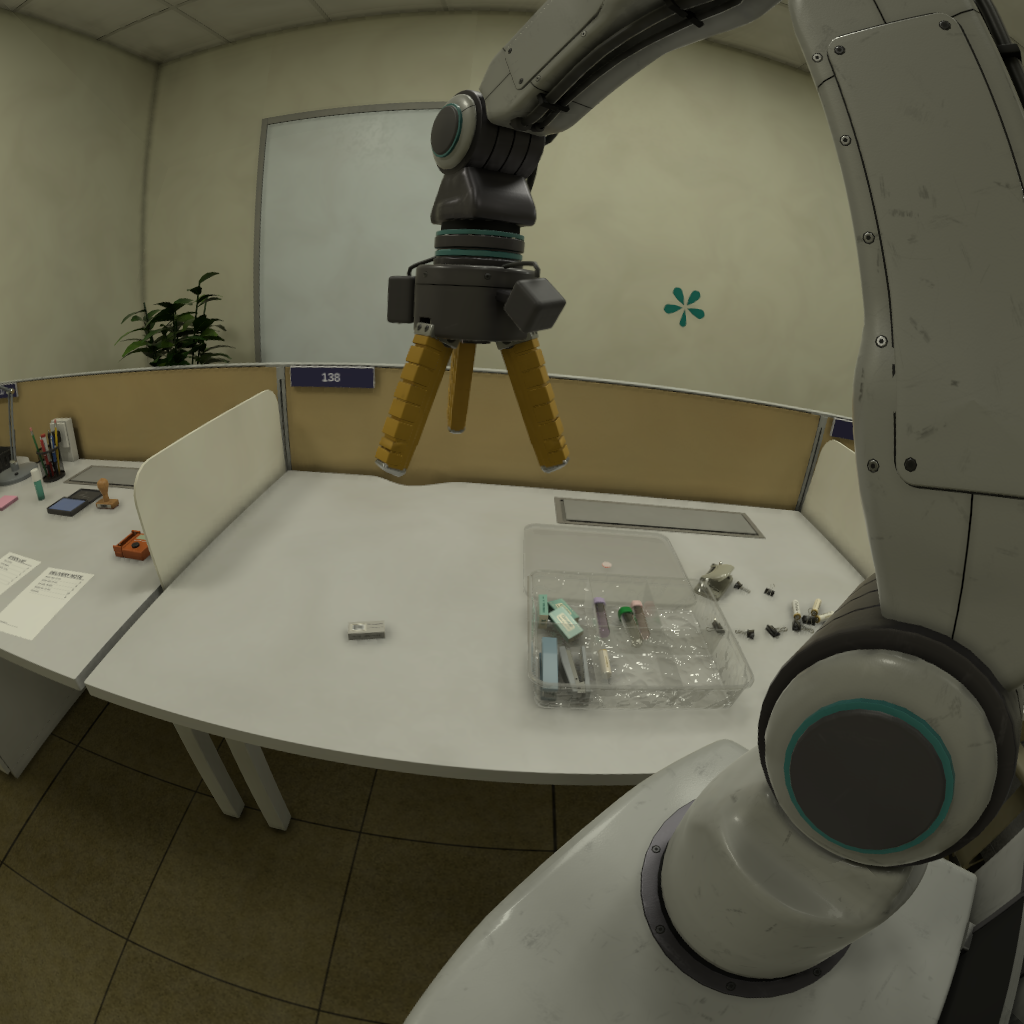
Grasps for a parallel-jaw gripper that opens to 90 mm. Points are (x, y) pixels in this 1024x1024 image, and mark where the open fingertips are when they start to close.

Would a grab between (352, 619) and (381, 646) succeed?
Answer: Yes

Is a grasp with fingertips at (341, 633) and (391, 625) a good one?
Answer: Yes

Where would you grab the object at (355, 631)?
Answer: [[363, 649], [371, 617]]

